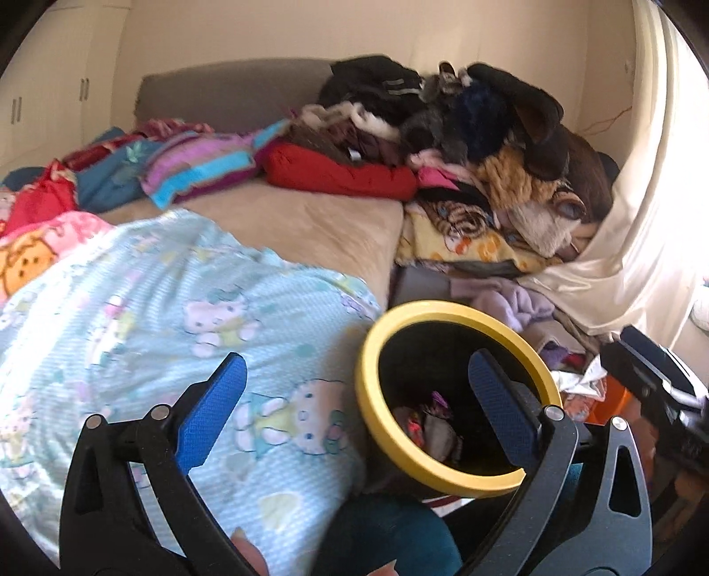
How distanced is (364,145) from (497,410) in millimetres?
1001

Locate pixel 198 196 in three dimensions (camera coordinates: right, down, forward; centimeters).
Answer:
(-45.2, -24.8, 67.3)

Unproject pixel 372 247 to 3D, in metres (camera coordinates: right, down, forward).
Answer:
(0.040, -0.077, 0.599)

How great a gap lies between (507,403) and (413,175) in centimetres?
93.5

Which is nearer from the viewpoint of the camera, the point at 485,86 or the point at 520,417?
the point at 520,417

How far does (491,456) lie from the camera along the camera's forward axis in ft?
1.02

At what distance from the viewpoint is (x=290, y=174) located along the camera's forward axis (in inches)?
31.07

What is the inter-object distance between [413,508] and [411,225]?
853mm

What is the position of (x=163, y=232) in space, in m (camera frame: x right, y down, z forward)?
(-0.400, -0.105, 0.463)

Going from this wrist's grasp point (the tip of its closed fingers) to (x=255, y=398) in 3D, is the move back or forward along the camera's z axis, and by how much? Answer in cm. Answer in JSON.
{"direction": "forward", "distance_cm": 10.5}

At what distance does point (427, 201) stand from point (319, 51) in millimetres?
1300

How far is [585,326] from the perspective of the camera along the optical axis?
0.57 meters

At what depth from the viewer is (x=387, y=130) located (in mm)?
888

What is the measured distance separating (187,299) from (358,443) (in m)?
0.29

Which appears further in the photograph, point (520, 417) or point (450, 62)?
point (450, 62)

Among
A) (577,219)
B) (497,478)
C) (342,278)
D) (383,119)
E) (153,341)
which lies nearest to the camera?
(497,478)

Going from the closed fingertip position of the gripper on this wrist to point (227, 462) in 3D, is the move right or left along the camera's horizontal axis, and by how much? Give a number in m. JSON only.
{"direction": "left", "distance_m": 0.107}

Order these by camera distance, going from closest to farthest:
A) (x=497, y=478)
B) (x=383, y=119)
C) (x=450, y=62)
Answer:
(x=497, y=478)
(x=383, y=119)
(x=450, y=62)

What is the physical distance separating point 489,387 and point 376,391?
0.529 feet

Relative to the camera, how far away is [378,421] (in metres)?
0.21

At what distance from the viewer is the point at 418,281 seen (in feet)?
2.99

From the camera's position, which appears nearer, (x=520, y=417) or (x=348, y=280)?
(x=520, y=417)

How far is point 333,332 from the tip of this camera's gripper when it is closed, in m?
0.21

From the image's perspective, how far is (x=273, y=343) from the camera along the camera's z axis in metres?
0.30

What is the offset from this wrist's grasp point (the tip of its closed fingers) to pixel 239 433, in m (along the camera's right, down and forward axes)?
(-0.102, 0.100, 0.070)

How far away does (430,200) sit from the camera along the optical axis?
0.91 meters

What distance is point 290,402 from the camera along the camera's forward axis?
0.24m
